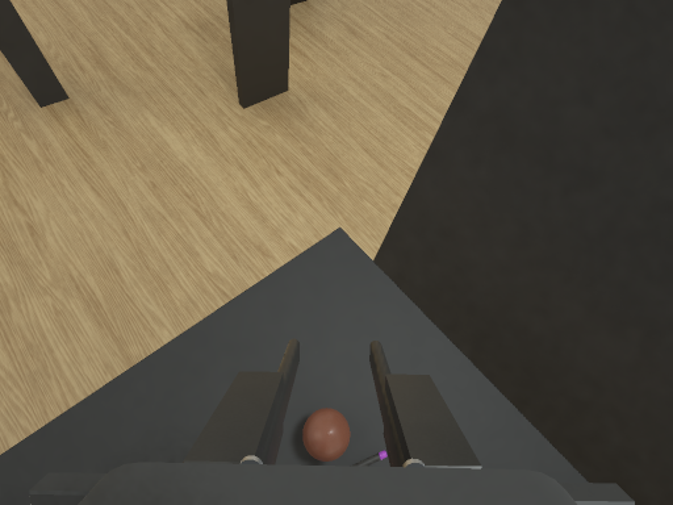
Of the ball at 326,434 and the spot at pixel 16,318, the shallower in depth is the ball at 326,434.
Along the camera's viewing axis, the spot at pixel 393,236 is 0.8 m out.
Between the spot at pixel 363,41 and the spot at pixel 75,434, the one closer to the camera is the spot at pixel 75,434.
